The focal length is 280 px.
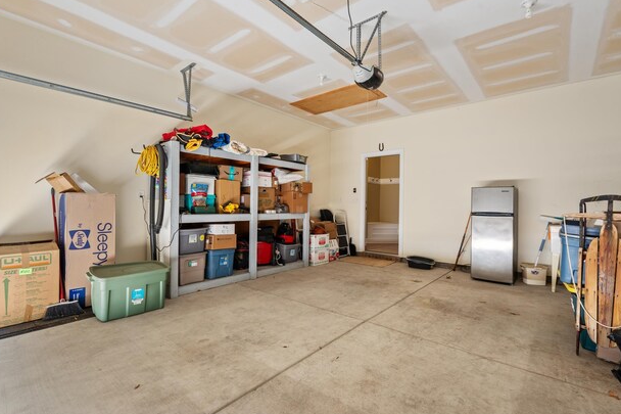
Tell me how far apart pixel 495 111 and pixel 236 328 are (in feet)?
17.4

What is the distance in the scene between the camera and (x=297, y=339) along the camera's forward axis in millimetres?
2473

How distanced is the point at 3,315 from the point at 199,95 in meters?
3.54

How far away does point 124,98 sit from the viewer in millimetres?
3819

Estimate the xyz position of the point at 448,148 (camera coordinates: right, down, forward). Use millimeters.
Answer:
(2665, -1117, 5396)

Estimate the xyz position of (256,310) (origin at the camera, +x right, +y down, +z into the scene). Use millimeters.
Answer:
(-590, 1143, 3154)

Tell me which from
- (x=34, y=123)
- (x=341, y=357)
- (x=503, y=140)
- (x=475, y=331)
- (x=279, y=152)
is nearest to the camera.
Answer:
(x=341, y=357)

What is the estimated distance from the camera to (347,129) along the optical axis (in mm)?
6880

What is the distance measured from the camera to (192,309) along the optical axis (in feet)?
10.5

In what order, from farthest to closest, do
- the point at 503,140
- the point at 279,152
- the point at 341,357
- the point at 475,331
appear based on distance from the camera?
the point at 279,152, the point at 503,140, the point at 475,331, the point at 341,357

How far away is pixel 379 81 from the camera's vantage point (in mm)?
3015

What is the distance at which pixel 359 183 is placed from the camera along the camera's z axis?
6.66m

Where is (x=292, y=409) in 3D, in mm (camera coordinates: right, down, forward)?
(-101, 1169, 1644)

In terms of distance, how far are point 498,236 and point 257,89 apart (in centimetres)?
453

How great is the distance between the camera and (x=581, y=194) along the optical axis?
4203mm

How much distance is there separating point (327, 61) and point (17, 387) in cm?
418

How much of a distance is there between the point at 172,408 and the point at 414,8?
367 centimetres

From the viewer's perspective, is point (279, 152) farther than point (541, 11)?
Yes

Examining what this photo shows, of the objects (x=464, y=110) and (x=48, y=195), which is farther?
(x=464, y=110)

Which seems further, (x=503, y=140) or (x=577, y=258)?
(x=503, y=140)

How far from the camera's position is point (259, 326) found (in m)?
2.74

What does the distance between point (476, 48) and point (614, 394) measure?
344 cm

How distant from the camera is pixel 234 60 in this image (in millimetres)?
3787
